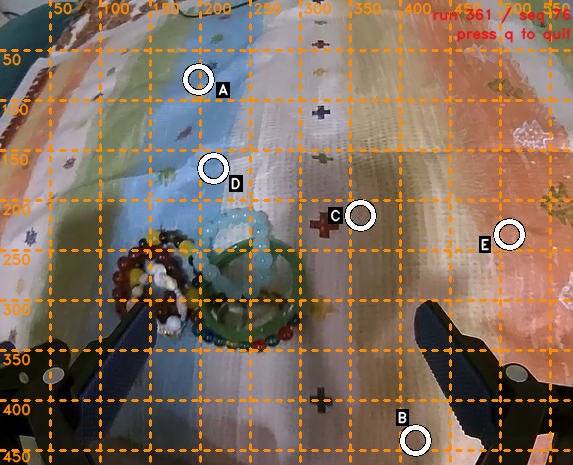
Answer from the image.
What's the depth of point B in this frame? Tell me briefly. Estimated at 0.148 meters.
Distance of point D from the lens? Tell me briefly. About 0.272 meters from the camera.
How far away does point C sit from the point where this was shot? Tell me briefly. The depth is 0.219 meters.
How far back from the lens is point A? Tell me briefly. Around 0.346 meters.
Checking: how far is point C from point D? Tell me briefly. Best guess: 0.132 meters.
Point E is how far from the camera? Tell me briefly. 0.186 meters or so.
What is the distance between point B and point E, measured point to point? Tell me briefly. Around 0.147 meters.
